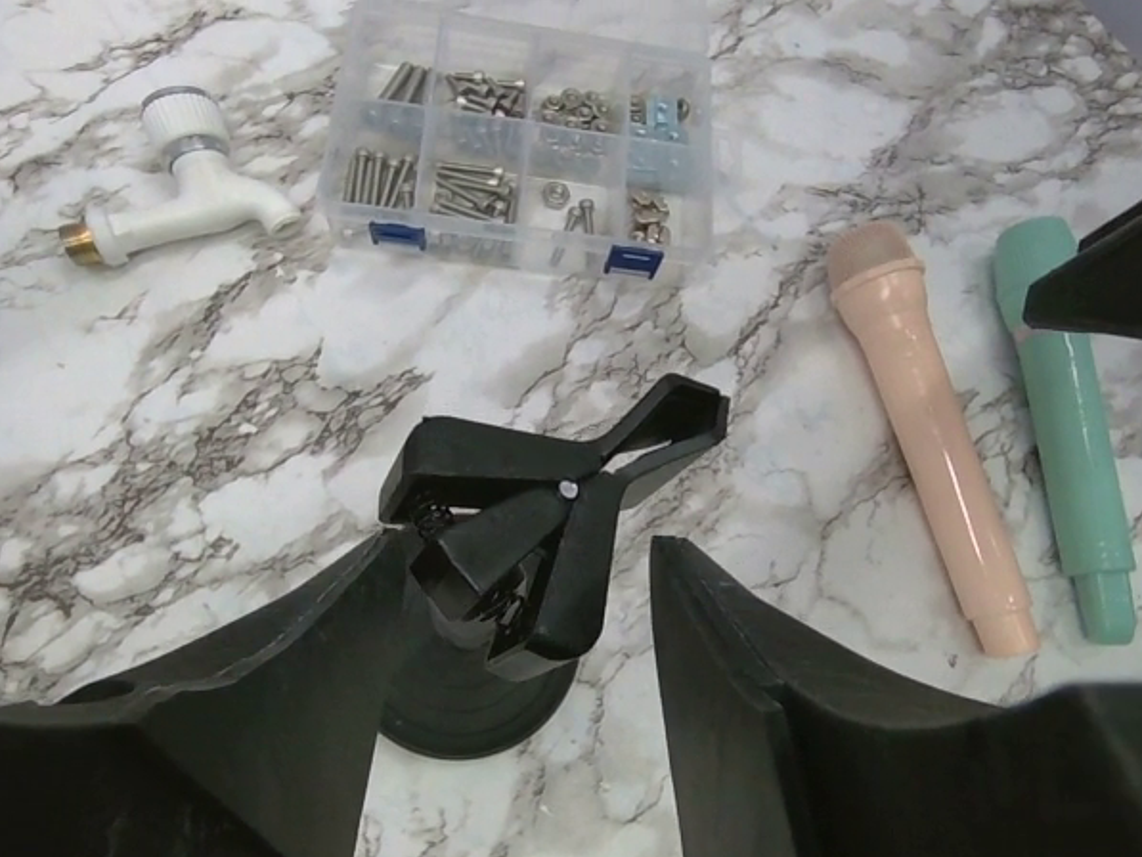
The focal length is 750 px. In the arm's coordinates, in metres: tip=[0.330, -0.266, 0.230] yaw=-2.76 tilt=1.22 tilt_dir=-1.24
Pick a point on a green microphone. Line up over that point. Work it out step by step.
Green microphone: at (1058, 358)
Going straight down, the gripper lands at: (531, 556)
Error right in the picture ≈ 0.304 m
Error up in the picture ≈ 0.155 m
Picture right, in the arm's axes = (cos(yaw), sin(yaw)) = (cos(-2.76), sin(-2.76)) = (-0.928, -0.372)
Picture up, in the arm's axes = (-sin(yaw), cos(yaw)) = (0.372, -0.928)
Move = error right × picture right + error up × picture up = 0.304 × (-0.928, -0.372) + 0.155 × (0.372, -0.928) = (-0.224, -0.257) m
Goal = tip + move = (0.330, -0.266) + (-0.224, -0.257) = (0.106, -0.523) m
Distance to move = √((-0.224)² + (-0.257)²) = 0.341 m
Lined up before moving (within 0.02 m)? 0.341 ≥ 0.02, so no
